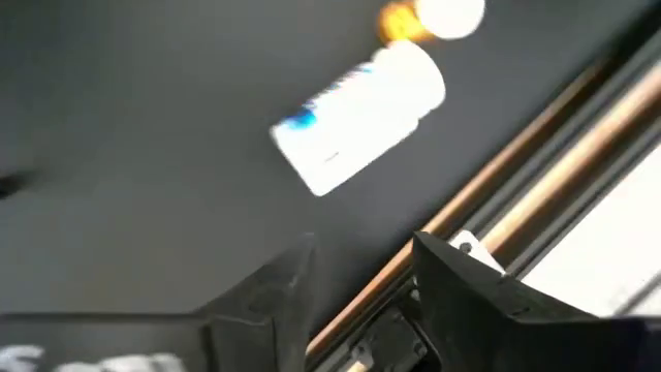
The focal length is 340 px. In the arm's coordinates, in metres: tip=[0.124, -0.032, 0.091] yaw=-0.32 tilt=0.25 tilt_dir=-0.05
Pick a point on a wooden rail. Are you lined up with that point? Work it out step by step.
Wooden rail: at (566, 173)
Where the gripper would land: (309, 171)
Gap right in the image ≈ 0.193 m
Gap up in the image ≈ -0.011 m
Image right, in the arm's axes = (cos(yaw), sin(yaw)) = (cos(-0.32), sin(-0.32)) = (0.949, -0.315)
Image up, in the arm's axes = (-sin(yaw), cos(yaw)) = (0.315, 0.949)
Move = gap right · image right + gap up · image up = 0.193 · (0.949, -0.315) + (-0.011) · (0.315, 0.949) = (0.180, -0.071) m
New position = tip + move = (0.124, -0.032) + (0.180, -0.071) = (0.304, -0.103) m
Distance to move = √(0.180² + (-0.071)²) = 0.193 m
Lined up (within 0.02 m)? 0.193 ≥ 0.02, so no
